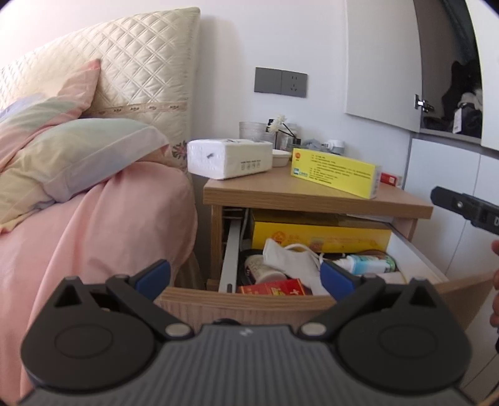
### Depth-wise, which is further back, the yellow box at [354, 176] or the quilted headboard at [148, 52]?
quilted headboard

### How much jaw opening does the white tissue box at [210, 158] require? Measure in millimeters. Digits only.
58

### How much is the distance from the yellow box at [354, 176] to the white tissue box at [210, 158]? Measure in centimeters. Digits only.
22.1

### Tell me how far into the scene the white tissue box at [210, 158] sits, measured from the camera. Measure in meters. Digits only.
0.343

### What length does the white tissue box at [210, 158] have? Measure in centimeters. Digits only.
15.3

